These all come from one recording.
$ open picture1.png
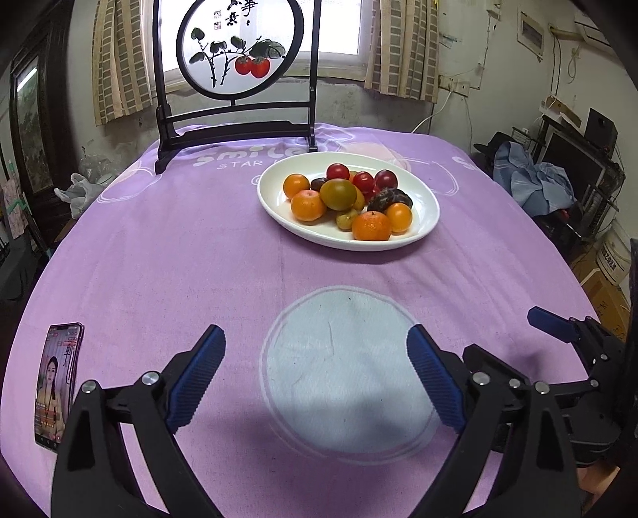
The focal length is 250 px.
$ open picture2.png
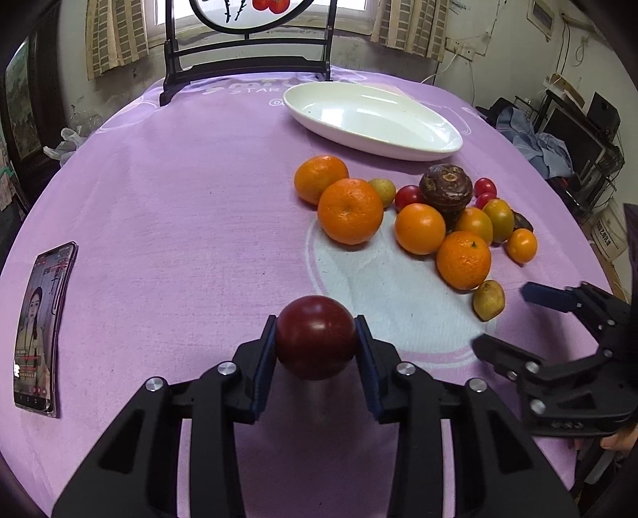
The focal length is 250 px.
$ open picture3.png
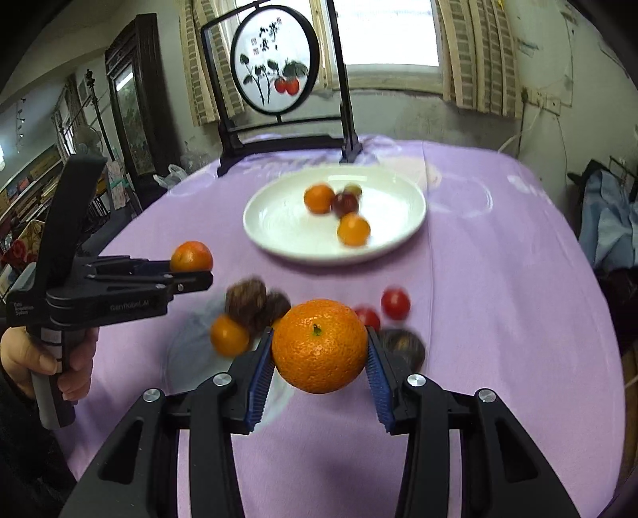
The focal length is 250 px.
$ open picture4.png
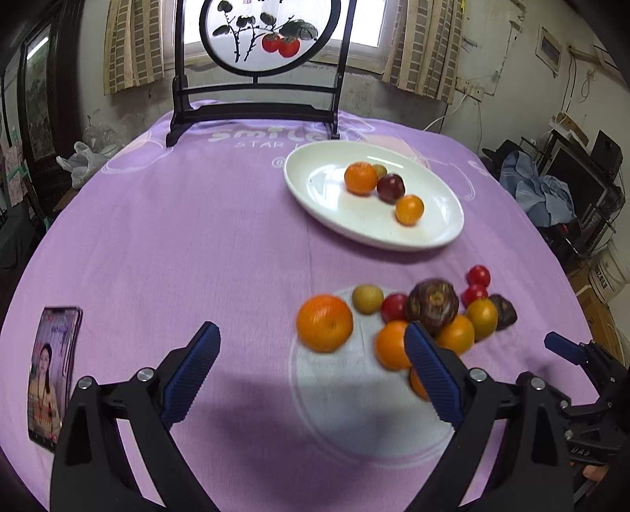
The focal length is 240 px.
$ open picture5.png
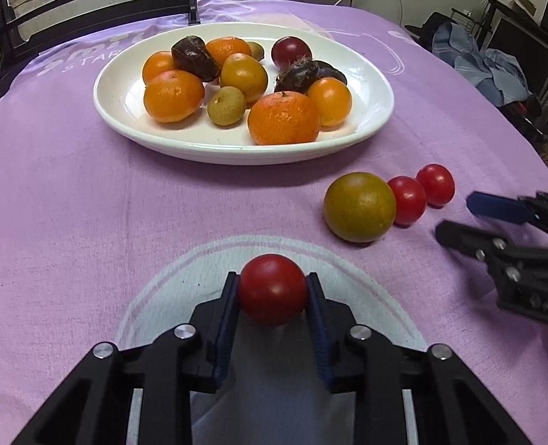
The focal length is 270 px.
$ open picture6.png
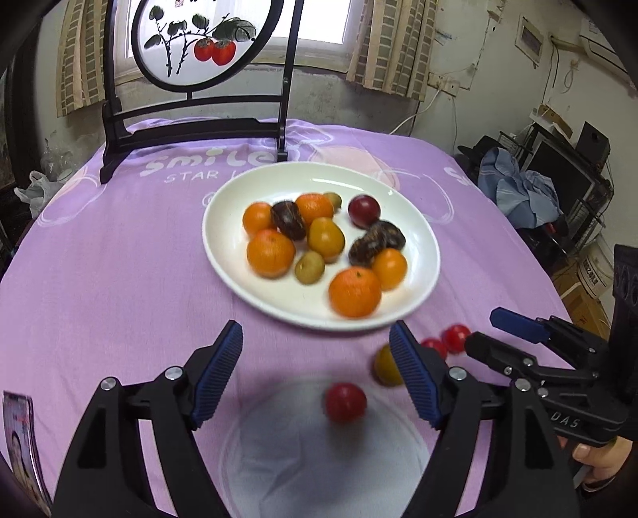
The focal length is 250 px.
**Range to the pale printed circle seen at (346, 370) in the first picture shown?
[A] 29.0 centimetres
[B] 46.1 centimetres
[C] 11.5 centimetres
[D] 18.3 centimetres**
[D]

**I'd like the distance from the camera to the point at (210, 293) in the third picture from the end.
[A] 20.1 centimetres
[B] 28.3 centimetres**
[A]

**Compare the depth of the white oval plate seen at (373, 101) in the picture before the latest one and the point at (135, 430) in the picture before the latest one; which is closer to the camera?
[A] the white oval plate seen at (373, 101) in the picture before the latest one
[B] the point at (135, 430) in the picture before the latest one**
[B]

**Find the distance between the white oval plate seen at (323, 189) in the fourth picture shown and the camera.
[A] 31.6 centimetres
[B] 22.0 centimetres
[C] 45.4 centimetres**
[A]

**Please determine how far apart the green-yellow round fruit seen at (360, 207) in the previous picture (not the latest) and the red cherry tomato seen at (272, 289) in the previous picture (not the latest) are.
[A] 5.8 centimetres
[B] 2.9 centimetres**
[A]

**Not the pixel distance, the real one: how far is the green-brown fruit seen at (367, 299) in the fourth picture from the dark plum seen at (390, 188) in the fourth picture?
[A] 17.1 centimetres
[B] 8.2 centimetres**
[A]

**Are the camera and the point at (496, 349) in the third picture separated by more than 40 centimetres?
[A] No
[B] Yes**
[A]

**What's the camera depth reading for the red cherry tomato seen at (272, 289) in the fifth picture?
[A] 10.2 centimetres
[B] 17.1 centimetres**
[A]

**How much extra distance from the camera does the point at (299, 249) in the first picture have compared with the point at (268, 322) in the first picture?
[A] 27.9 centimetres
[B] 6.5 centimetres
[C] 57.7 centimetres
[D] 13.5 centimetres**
[B]

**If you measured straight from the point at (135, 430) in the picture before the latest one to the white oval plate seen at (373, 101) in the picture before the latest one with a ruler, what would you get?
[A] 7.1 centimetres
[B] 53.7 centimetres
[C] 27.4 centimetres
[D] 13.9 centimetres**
[C]

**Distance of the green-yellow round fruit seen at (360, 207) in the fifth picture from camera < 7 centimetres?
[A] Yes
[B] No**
[B]

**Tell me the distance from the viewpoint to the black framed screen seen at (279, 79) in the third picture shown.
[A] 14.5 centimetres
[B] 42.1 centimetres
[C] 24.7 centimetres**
[B]

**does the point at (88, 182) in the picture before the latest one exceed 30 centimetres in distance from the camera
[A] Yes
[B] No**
[B]

